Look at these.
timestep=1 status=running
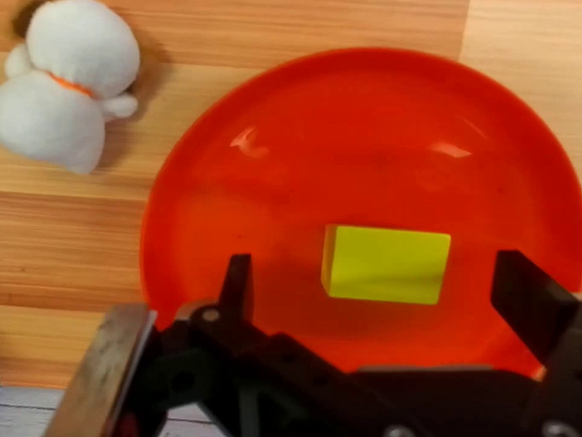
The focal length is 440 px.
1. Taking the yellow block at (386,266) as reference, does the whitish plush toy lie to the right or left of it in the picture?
Left
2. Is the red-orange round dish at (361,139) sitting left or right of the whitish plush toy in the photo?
Right
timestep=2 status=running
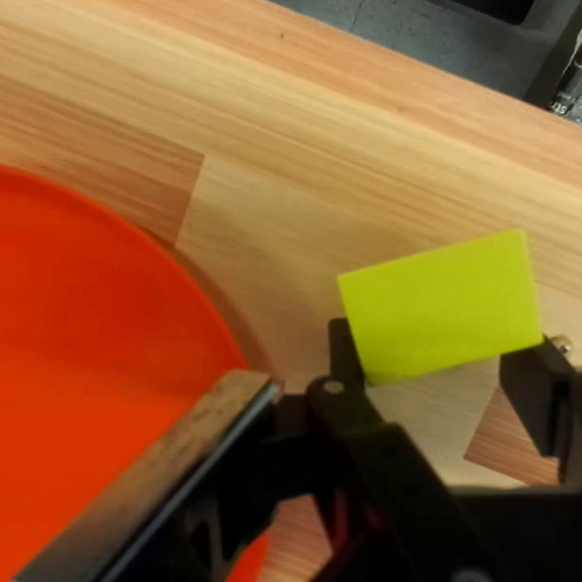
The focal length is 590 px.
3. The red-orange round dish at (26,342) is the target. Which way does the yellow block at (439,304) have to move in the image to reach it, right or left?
Left
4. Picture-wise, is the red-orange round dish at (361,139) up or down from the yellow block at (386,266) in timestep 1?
Up
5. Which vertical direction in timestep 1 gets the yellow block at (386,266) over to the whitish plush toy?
Up
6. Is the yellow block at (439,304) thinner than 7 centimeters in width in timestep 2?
Yep
